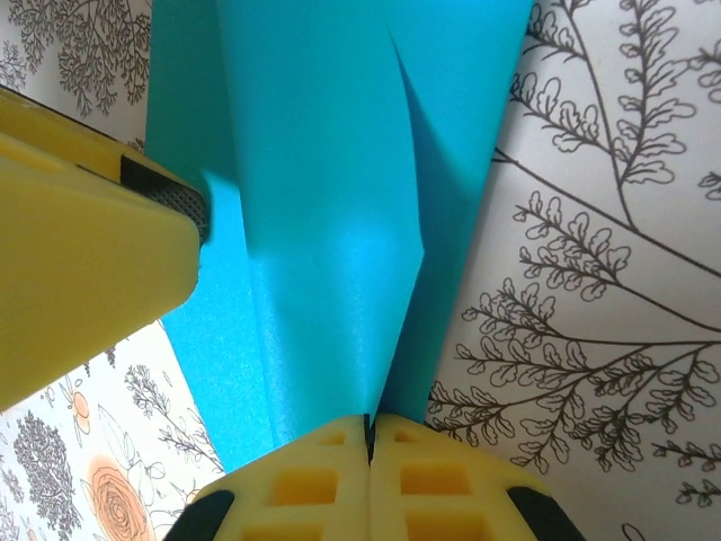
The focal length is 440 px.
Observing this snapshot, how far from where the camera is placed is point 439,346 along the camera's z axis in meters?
0.084

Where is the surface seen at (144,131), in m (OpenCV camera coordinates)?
(-0.061, -0.039, 0.121)

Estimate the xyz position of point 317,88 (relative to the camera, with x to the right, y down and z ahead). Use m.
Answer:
(-0.009, -0.036, 0.087)

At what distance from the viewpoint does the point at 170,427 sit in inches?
5.49

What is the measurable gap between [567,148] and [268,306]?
0.230 feet

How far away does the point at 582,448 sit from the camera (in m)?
0.075

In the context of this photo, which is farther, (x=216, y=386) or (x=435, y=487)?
(x=216, y=386)

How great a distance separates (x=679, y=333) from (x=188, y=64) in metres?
0.117

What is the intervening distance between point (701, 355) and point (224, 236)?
0.325 ft

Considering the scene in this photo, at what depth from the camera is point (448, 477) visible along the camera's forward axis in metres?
0.071

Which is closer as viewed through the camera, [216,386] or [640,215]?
[640,215]

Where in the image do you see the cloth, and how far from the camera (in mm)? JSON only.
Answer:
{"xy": [608, 283], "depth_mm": 68}

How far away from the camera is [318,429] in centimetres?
8.2

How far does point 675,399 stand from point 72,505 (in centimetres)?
23.0

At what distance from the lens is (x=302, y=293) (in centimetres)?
9.8

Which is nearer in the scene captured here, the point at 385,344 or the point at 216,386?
the point at 385,344

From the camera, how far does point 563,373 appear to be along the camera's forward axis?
0.243 ft

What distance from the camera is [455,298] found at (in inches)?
3.22
